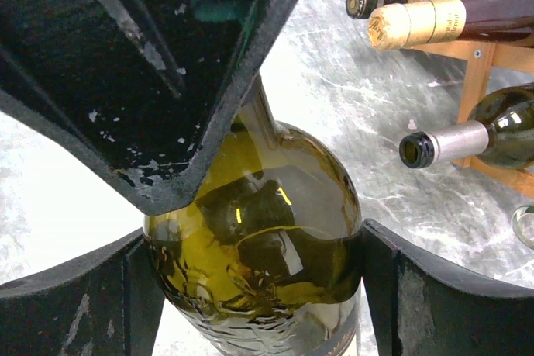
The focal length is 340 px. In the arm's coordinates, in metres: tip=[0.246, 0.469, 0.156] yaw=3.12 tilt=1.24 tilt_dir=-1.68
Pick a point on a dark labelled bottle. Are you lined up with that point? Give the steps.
Dark labelled bottle: pixel (256, 250)
Spot straight below the gripper: (267, 226)
Gap right in the picture ≈ -0.013 m
Gap up in the picture ≈ -0.019 m
Picture right, in the arm's axes = (cos(yaw), sin(yaw)) = (cos(3.12), sin(3.12)) = (-1.000, 0.022)
Picture up, in the arm's axes = (-sin(yaw), cos(yaw)) = (-0.022, -1.000)
Move = gap right × picture right + gap up × picture up = -0.013 × (-1.000, 0.022) + (-0.019) × (-0.022, -1.000) = (0.013, 0.019) m
Target = tip + move = (0.246, 0.469) + (0.013, 0.019) = (0.259, 0.488) m
Length of the move = √(0.013² + 0.019²) = 0.023 m
Lined up (within 0.02 m)? 0.023 ≥ 0.02, so no
